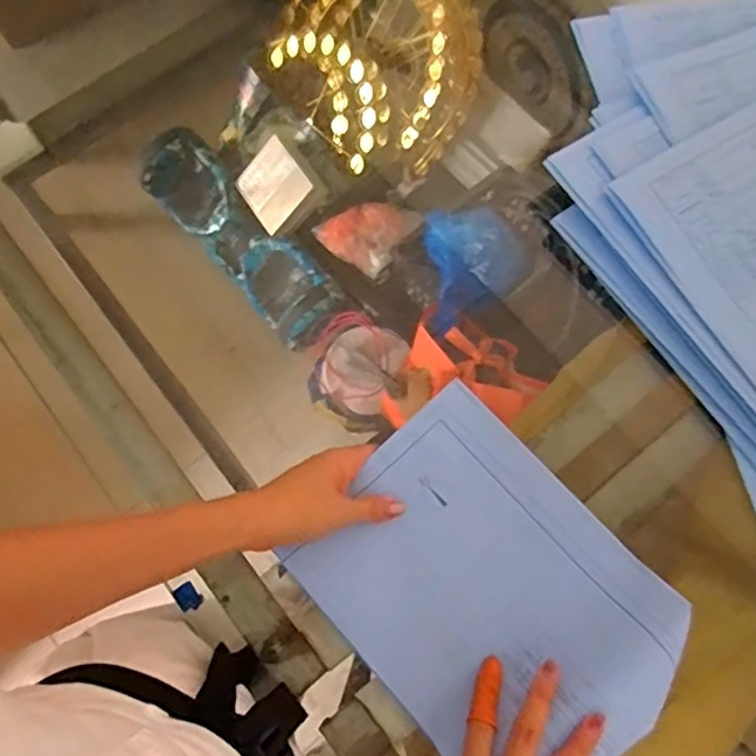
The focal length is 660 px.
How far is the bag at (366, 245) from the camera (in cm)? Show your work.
Edges: (392, 204), (345, 263)
Actual span ≈ 17.0 cm
Span in pixels = √((392 − 345)² + (263 − 204)²) = 75 px
Depth = focal length × actual span ÷ span in pixels = 660 × 17.0 ÷ 75 = 149.6 cm
